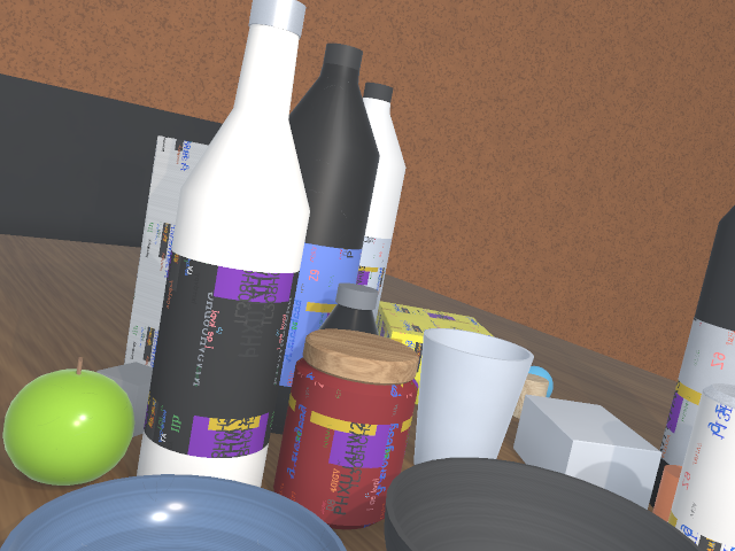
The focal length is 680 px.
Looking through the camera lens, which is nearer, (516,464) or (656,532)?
(656,532)

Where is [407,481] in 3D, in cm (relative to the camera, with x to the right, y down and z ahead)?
(2.1, 10.7, 35.2)

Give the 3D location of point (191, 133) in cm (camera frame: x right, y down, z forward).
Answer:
(-34.5, -27.8, 134.1)

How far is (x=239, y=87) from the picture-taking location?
1.274 feet

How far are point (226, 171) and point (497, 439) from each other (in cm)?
28.5

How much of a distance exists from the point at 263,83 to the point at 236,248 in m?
0.094

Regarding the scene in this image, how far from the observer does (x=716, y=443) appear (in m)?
0.365

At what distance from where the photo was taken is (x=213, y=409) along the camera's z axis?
0.384 metres

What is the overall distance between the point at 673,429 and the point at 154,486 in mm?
390

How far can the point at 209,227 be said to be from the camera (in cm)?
37.1

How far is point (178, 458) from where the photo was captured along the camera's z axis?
1.275 ft

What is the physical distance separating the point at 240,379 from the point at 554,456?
0.272 metres

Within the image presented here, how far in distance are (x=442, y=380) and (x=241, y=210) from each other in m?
0.210

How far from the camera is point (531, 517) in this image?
38.9 centimetres

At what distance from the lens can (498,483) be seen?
391 mm

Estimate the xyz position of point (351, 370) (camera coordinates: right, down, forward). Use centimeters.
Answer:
(-0.9, 5.6, 39.8)

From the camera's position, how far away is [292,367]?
537mm

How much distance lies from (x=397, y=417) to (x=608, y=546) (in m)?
0.137

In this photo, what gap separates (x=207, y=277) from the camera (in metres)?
0.374
